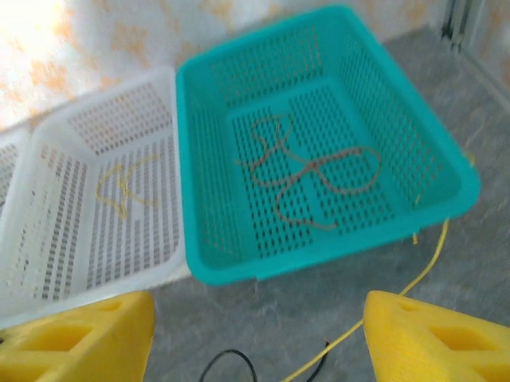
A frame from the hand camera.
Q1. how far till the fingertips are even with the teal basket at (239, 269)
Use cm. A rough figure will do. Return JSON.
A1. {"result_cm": 14}

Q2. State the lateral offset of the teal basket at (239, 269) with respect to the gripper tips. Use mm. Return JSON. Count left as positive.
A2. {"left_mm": 17}

